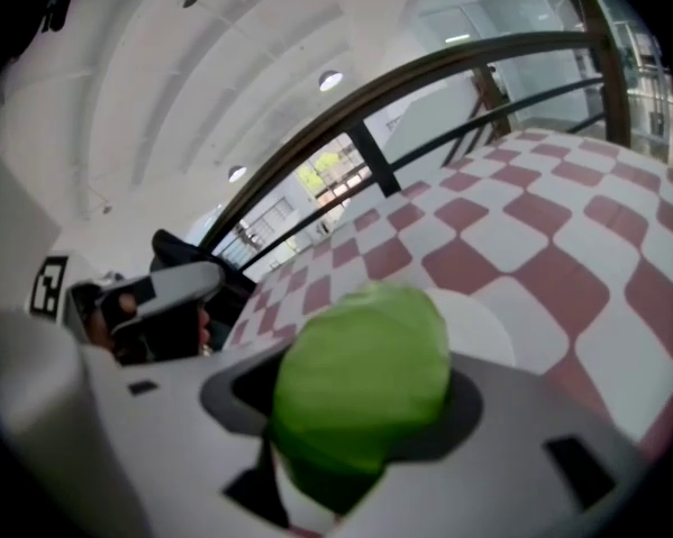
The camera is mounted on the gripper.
The white dish — depth? In mm, please. Answer can't see it if you can't see it.
Answer:
Around 106 millimetres.
